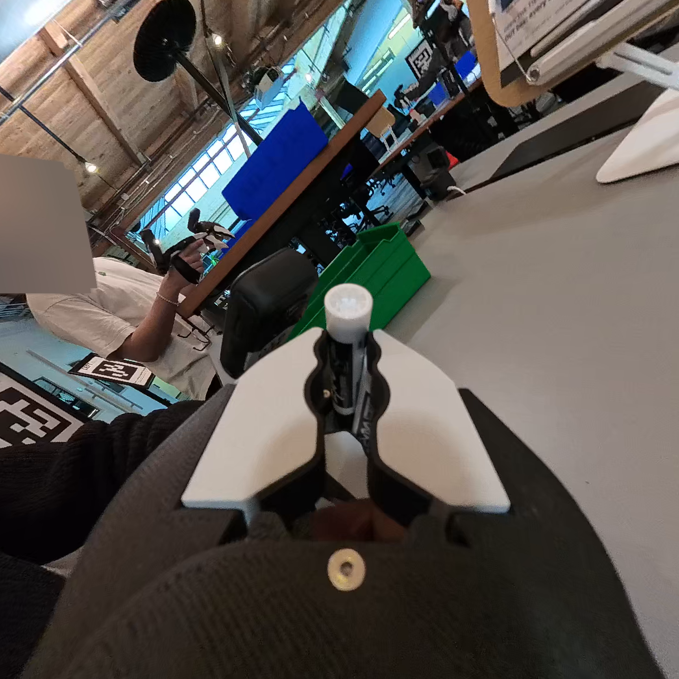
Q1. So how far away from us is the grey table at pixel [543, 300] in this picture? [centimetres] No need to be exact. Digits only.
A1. 30

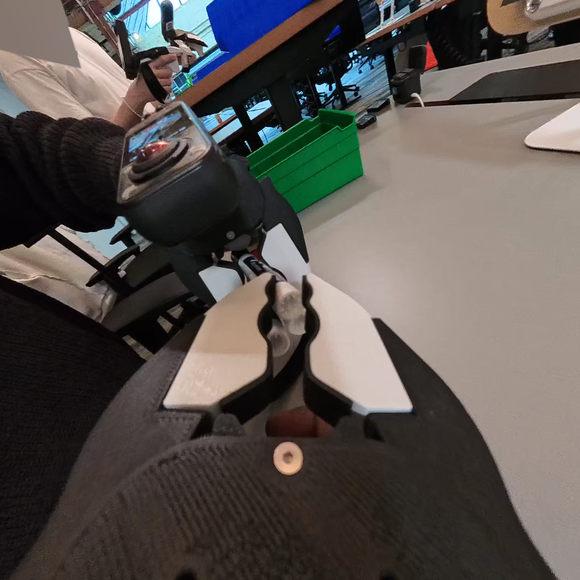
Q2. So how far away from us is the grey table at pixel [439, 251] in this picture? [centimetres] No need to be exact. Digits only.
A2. 27

